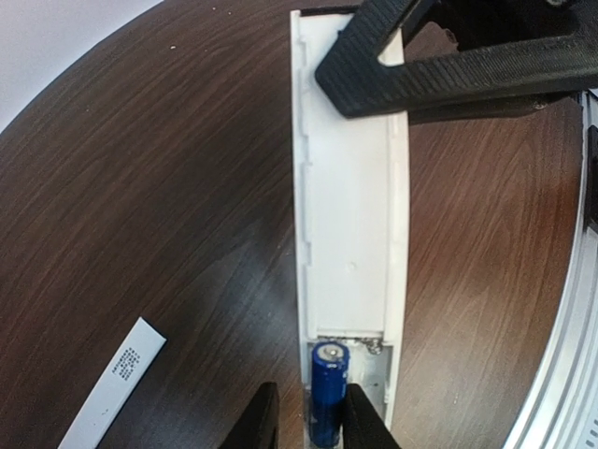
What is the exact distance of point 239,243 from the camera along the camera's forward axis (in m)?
0.244

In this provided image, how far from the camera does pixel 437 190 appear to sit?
0.881ft

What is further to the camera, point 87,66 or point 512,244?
point 87,66

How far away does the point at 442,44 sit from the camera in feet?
1.200

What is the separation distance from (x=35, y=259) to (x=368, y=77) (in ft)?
1.094

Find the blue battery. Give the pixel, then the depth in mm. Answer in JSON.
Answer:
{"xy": [329, 393], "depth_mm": 79}

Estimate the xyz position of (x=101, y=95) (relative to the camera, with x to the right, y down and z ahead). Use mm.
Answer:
(-260, -174, 313)

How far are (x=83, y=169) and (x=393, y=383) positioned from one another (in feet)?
1.110

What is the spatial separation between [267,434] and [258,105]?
0.975 feet

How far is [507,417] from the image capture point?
19.1 centimetres

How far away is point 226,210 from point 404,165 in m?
0.202

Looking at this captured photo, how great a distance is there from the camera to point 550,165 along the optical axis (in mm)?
292

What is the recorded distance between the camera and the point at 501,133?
30.4cm

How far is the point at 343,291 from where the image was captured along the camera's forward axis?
0.081 metres

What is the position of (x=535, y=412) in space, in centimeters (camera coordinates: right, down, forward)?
(19.7, 15.4, 19.1)

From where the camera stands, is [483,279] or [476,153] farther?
[476,153]

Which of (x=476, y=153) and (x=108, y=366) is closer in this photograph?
(x=108, y=366)

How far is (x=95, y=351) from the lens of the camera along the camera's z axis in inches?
8.03
